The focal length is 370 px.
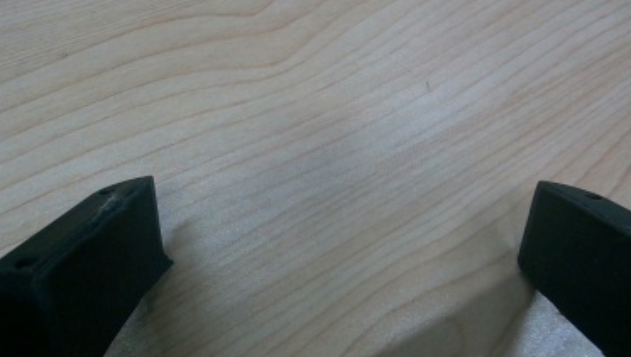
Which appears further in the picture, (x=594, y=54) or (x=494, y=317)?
(x=594, y=54)

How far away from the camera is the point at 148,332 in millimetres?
88

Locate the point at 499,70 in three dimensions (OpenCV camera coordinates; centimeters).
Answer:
(6.1, -3.6, 12.4)

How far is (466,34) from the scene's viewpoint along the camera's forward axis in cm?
13.0

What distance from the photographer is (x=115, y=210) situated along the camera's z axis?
6.7 cm

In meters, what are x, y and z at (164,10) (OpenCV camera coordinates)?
(-0.055, -0.061, 0.132)

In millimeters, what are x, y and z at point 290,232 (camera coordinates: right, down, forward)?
(-7, 15, 99)

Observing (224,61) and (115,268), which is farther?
(224,61)

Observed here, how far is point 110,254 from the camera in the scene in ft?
0.214

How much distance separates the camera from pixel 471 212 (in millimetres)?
103

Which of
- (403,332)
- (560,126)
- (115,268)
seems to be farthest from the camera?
(560,126)

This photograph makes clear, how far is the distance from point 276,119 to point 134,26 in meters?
0.065

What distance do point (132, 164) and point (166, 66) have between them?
0.037 m

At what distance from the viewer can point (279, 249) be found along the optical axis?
0.318 feet

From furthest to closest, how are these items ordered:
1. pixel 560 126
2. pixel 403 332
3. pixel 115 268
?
pixel 560 126
pixel 403 332
pixel 115 268

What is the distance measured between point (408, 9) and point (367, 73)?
0.114 ft

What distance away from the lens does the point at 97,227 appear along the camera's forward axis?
0.062 meters

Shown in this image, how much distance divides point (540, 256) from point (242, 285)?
2.73 inches

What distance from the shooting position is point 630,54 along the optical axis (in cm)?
12.8

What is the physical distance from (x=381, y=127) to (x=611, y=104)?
76mm

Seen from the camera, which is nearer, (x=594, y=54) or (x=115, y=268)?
(x=115, y=268)

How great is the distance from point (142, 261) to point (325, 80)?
78 millimetres

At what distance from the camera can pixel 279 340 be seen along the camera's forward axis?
88 millimetres
